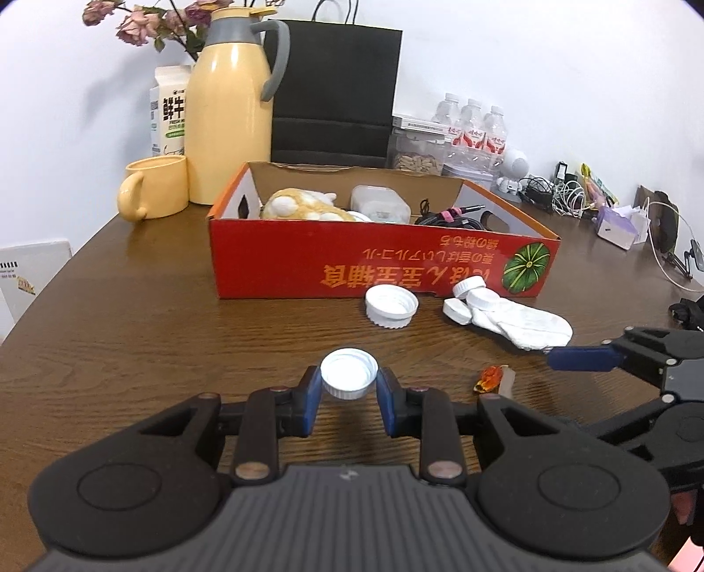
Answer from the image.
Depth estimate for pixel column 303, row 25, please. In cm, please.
About 44.3 cm
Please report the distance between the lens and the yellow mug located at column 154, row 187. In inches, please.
About 14.8 in
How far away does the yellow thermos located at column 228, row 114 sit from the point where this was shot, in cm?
About 38.4 cm
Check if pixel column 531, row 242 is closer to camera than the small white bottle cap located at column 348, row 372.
No
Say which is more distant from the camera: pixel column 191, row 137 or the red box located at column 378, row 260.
Pixel column 191, row 137
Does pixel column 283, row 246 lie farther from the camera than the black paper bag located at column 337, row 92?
No
